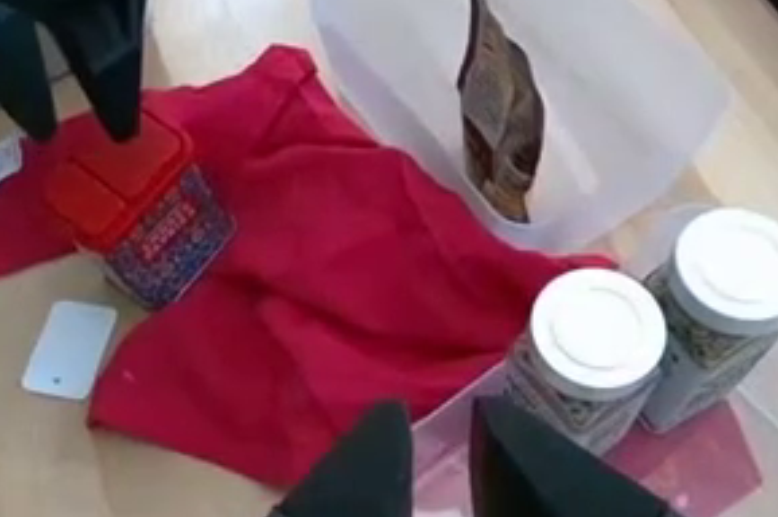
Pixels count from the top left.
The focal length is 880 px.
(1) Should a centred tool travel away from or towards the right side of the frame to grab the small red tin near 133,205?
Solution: away from
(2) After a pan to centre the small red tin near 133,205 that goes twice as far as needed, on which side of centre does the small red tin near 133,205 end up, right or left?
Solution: right
